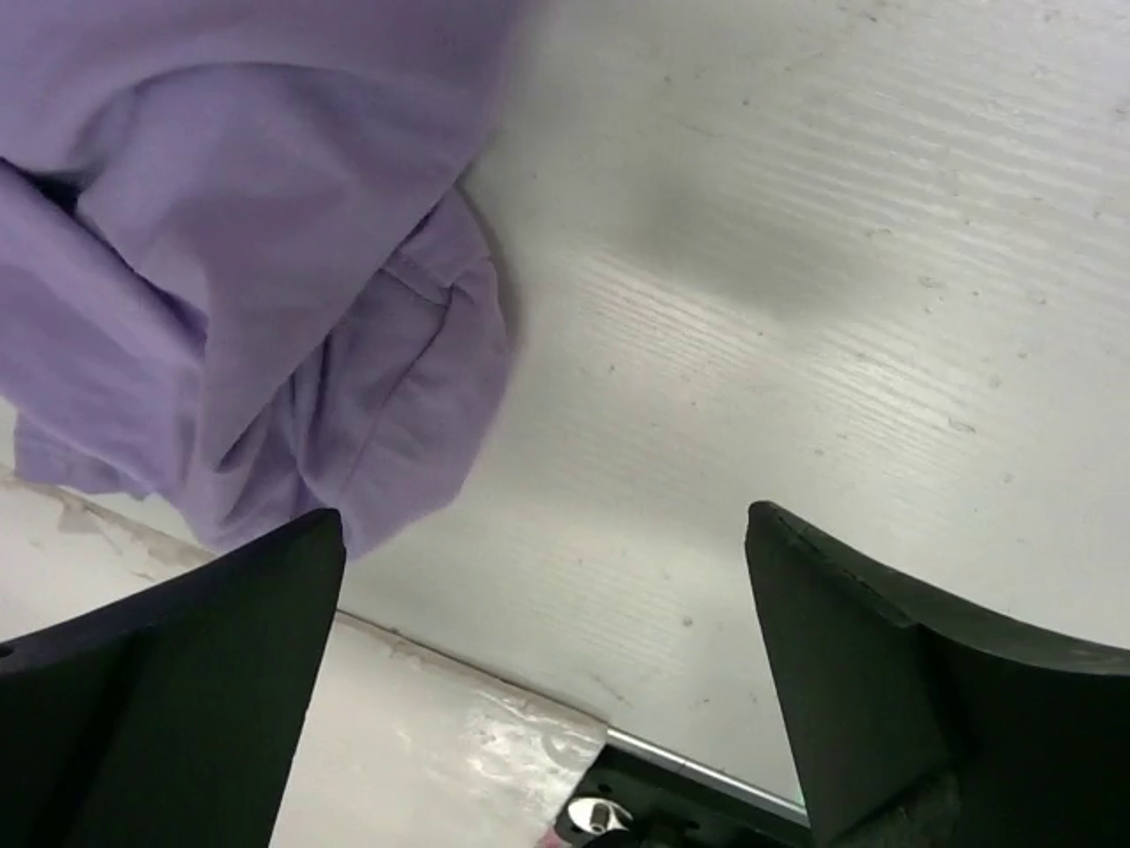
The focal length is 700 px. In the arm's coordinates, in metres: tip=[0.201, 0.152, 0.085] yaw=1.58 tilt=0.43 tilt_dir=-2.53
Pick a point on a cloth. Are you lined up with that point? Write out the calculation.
Cloth: pixel (228, 267)
Spot straight below the gripper: (603, 393)
Offset right in the image ~ -0.079 m
Offset up in the image ~ 0.045 m
Image right, in the arm's axes = (cos(yaw), sin(yaw)) = (cos(1.58), sin(1.58)) = (-0.009, 1.000)
Image up, in the arm's axes = (-sin(yaw), cos(yaw)) = (-1.000, -0.009)
Move = offset right * image right + offset up * image up = -0.079 * (-0.009, 1.000) + 0.045 * (-1.000, -0.009) = (-0.044, -0.079) m
Target = tip + move = (0.201, 0.152) + (-0.044, -0.079) = (0.157, 0.073) m
Distance to move = sqrt((-0.044)**2 + (-0.079)**2) = 0.090 m
Lined up (within 0.02 m)? 0.090 >= 0.02, so no
